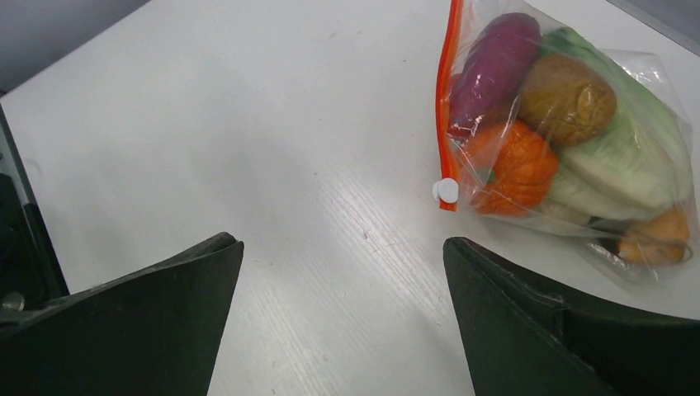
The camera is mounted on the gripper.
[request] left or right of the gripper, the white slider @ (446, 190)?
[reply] right
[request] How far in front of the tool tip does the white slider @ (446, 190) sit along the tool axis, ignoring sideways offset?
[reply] 0.064 meters
